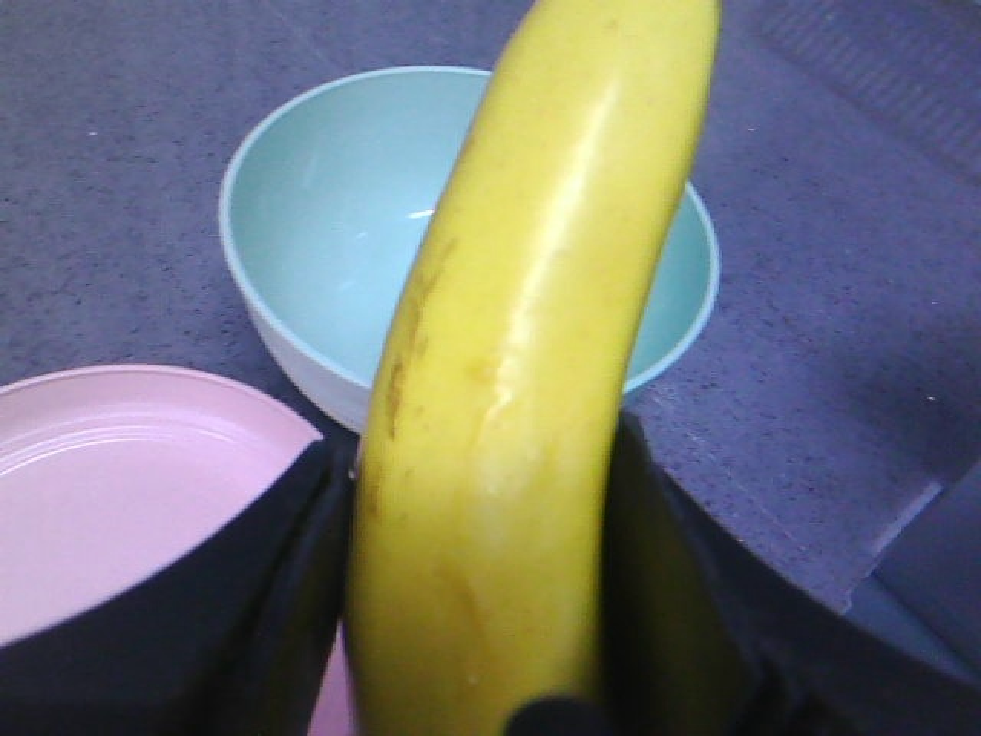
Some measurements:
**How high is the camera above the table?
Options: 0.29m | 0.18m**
0.29m

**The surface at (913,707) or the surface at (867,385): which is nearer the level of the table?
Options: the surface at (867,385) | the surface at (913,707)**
the surface at (867,385)

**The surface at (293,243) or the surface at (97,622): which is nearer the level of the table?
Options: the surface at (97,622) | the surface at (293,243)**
the surface at (293,243)

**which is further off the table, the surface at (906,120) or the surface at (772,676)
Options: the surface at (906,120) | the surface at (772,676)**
the surface at (772,676)

